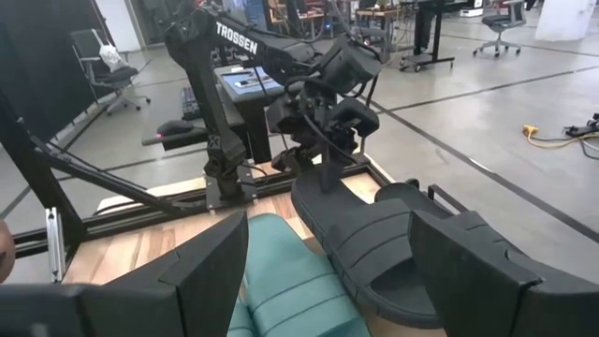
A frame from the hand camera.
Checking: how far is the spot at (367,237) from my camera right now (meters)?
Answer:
0.295 m
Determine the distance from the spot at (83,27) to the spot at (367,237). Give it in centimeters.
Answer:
507.0 cm
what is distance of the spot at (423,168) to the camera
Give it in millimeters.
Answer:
2355 mm
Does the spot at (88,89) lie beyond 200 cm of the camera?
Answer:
yes
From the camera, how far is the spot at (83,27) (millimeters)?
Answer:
3953 mm
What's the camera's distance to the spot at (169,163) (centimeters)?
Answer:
279.3 cm
